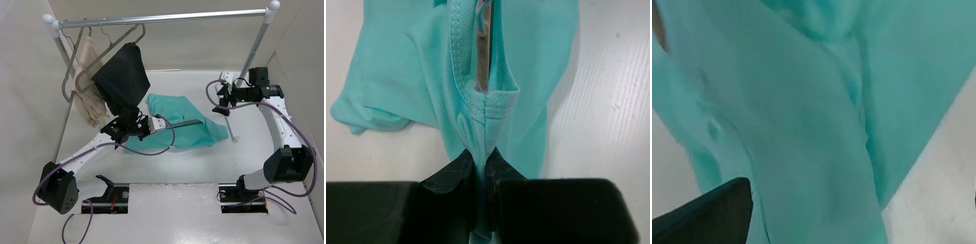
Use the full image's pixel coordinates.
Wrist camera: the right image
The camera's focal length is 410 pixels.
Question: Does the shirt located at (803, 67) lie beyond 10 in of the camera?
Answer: yes

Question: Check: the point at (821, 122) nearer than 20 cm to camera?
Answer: no

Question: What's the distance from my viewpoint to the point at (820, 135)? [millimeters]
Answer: The range from the camera to the point at (820, 135) is 371 mm.

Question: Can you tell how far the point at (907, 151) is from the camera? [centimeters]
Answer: In camera coordinates, the point at (907, 151) has a depth of 37.3 cm.

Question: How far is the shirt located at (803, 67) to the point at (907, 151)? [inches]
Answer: The distance from the shirt located at (803, 67) to the point at (907, 151) is 4.8 in.

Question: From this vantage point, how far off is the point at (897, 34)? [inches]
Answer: The z-distance from the camera to the point at (897, 34) is 15.4 in.

